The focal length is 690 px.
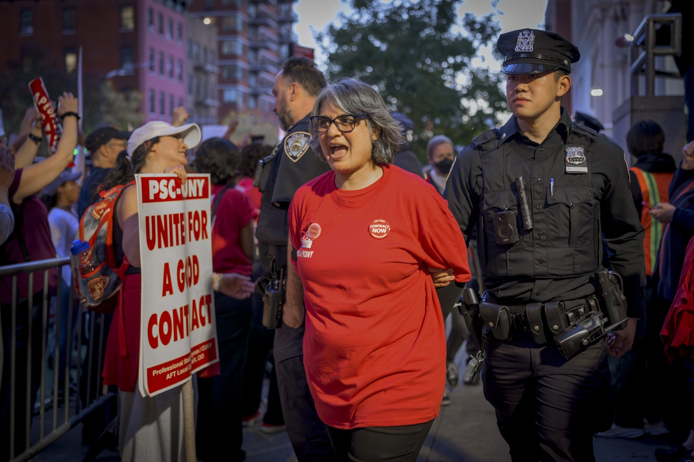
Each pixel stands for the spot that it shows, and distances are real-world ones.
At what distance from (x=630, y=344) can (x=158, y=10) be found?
6895cm

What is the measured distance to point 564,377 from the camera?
3221mm

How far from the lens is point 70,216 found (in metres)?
7.47

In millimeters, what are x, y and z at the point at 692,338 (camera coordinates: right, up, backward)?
(1979, -616, -3955)

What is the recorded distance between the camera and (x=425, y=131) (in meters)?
26.1

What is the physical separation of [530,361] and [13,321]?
3.06m

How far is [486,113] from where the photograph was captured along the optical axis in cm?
2627

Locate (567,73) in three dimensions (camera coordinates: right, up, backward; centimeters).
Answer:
(112, 80, -350)

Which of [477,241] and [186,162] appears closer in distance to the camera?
[477,241]

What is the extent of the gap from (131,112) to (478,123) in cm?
2917

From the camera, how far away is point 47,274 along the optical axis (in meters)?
4.59

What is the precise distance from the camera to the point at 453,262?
9.55 feet

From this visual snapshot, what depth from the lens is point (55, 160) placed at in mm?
4797

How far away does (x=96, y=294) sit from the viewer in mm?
4059

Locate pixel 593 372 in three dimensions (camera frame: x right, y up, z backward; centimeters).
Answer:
(116, -66, -325)

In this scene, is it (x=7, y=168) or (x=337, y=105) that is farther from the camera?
(x=7, y=168)

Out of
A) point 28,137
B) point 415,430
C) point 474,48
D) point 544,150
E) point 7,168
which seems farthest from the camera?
point 474,48

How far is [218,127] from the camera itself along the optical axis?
17.2m

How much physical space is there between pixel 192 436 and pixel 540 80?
2581 mm

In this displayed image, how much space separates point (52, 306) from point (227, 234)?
312cm

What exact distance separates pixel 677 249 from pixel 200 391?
3.57 m

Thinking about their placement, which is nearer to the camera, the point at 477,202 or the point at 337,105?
the point at 337,105

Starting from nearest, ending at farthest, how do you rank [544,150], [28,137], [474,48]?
[544,150]
[28,137]
[474,48]
